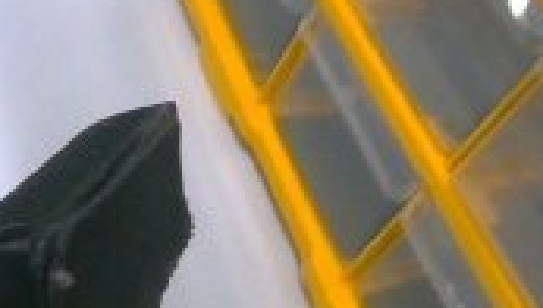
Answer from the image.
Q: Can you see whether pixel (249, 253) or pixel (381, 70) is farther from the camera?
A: Pixel (249, 253)
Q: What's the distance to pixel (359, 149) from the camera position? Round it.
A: 34 cm
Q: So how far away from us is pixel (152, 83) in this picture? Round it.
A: 42 cm
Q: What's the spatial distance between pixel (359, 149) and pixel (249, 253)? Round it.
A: 8 cm
